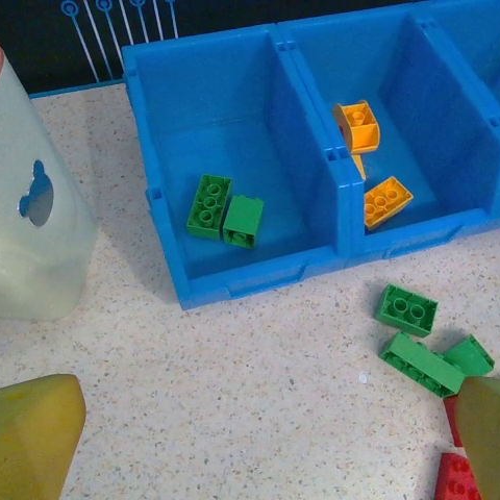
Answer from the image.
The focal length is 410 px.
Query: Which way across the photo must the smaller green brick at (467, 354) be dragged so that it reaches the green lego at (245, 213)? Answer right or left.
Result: Left
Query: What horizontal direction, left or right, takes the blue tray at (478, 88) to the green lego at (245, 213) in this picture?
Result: Left
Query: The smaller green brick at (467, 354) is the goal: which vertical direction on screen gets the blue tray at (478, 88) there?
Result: Down
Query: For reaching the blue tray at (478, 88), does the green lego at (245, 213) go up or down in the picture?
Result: Up
